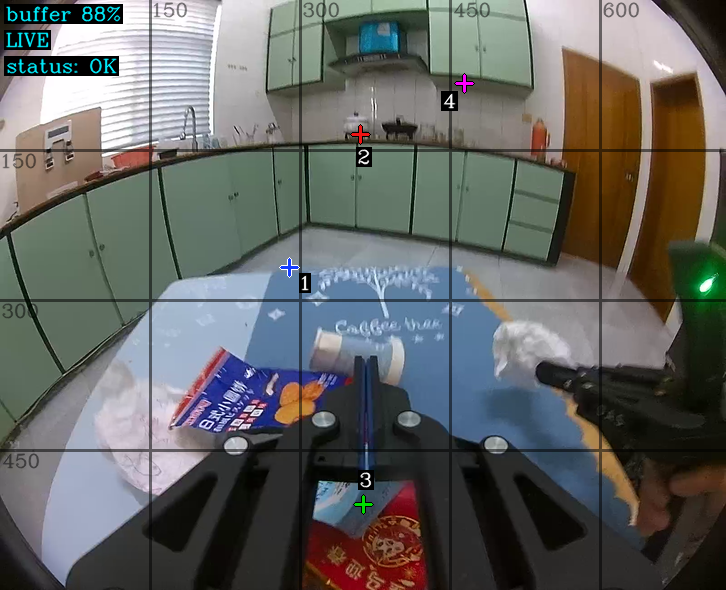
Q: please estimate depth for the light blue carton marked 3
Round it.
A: 0.1 m
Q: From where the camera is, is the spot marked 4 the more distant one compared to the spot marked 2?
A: nope
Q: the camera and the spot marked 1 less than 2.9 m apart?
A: yep
